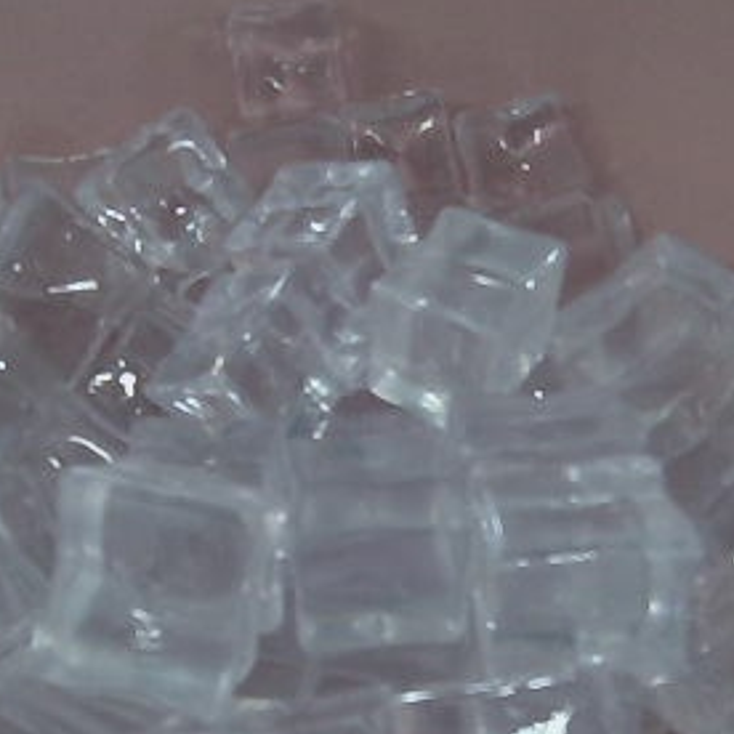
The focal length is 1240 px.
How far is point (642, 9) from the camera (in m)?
0.20
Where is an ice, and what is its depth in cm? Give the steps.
Position in the image: (456, 317)
Edge pixels: (372, 289), (543, 348)
Span in the image = √((543 - 372)² + (348 - 289)²) = 181 px
True span ≈ 2.8 cm
Depth = focal length · true span / span in the image = 1240 · 2.8 / 181 = 19.2 cm
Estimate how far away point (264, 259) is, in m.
0.20
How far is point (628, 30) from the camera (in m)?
0.21
